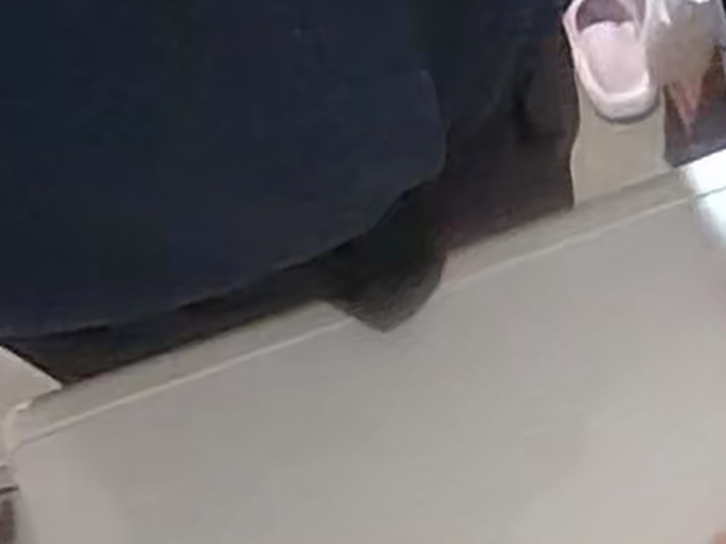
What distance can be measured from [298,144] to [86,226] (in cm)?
6.5

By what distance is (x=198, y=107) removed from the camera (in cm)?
32.0

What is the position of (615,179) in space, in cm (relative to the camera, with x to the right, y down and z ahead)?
(32.9, -12.1, 160.5)

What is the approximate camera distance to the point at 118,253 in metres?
0.39

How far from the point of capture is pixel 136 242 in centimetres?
38.4

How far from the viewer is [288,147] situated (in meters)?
0.37

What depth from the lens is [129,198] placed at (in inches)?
13.89

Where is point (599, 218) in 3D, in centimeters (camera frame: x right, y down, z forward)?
(12.3, -2.8, 63.7)

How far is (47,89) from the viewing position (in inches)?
11.27

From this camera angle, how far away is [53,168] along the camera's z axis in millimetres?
317

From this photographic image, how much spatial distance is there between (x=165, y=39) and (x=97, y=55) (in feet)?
0.05

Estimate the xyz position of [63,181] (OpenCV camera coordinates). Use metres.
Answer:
(-0.073, -0.021, 0.324)

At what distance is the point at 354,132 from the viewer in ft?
1.28

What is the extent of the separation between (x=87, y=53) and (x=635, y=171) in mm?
1388

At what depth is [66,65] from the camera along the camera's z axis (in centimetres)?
28.1
